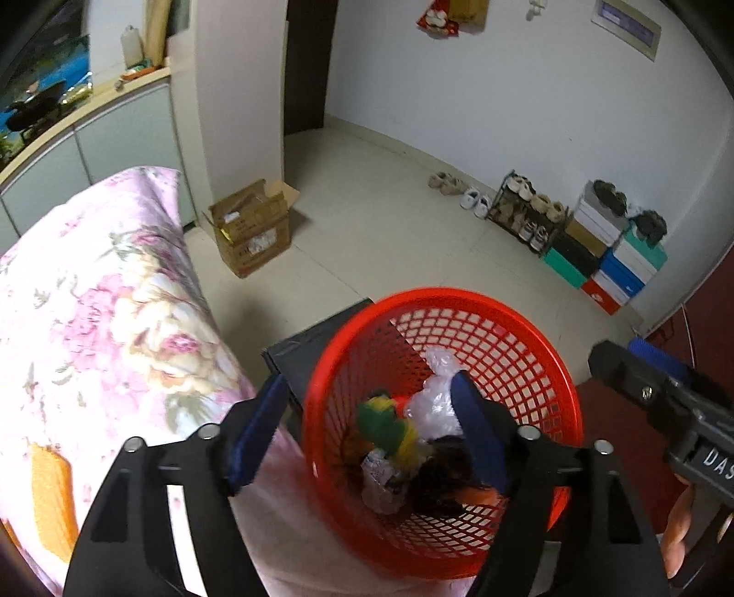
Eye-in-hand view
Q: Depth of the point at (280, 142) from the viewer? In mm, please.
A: 911 mm.
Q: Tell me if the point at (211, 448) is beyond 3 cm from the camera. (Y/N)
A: Y.
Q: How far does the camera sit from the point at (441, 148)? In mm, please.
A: 1633 mm.
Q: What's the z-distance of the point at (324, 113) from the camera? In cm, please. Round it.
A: 197 cm.
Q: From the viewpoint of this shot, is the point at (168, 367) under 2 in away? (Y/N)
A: N.
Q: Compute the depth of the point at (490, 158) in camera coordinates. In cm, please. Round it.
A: 146 cm.
